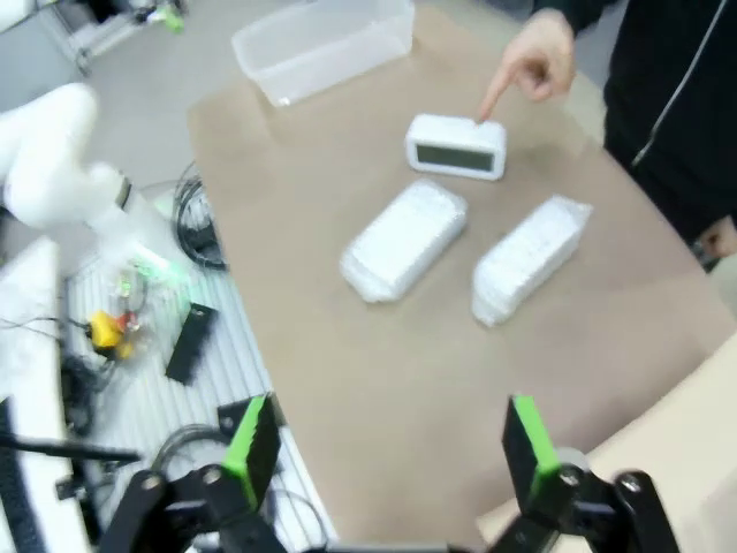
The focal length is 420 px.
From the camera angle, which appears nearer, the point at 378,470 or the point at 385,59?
the point at 378,470

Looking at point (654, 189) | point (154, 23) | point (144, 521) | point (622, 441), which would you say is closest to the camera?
point (144, 521)

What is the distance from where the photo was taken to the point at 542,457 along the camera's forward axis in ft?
0.309

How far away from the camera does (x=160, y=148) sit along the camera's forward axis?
207.5 centimetres

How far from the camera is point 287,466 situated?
609mm

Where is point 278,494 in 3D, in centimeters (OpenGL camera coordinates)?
(-14.3, -32.9, -59.4)

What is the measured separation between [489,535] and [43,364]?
91.1 cm

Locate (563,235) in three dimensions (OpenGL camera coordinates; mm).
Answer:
(219, 57, -434)

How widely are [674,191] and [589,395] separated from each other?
0.408 metres

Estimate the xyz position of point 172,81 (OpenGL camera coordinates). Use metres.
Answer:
(-1.320, 1.375, -2.358)

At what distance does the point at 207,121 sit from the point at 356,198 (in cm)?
39.3

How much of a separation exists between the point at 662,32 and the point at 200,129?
0.819m

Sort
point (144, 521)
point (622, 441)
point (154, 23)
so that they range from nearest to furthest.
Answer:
1. point (144, 521)
2. point (622, 441)
3. point (154, 23)

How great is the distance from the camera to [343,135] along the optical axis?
65.6 cm

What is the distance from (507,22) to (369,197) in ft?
7.177

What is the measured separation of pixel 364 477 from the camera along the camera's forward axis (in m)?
0.450

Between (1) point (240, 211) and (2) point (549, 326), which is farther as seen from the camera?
(1) point (240, 211)

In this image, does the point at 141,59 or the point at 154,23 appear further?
the point at 154,23

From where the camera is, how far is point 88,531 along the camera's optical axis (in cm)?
58.5

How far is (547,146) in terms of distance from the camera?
576 mm

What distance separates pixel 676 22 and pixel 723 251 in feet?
1.339

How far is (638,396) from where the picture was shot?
1.362 feet

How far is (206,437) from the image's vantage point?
0.624m
